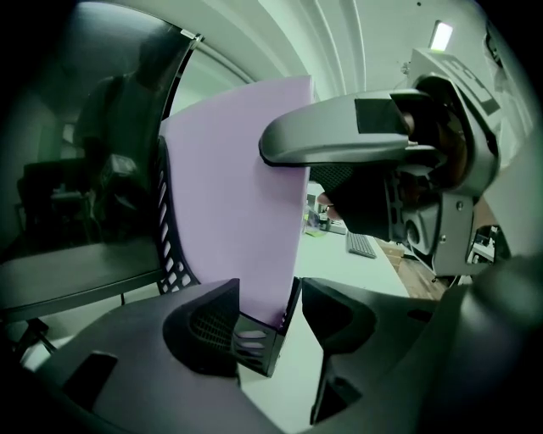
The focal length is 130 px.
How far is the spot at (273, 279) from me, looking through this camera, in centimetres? It's about 9 cm away.
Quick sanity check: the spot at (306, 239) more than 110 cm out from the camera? no
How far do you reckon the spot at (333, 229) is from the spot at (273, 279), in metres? Around 0.95 m, point to point.
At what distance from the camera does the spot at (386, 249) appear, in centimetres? Somewhere near 159 cm.
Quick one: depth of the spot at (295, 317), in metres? Around 0.21 m.
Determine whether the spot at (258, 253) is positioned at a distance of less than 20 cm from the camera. yes
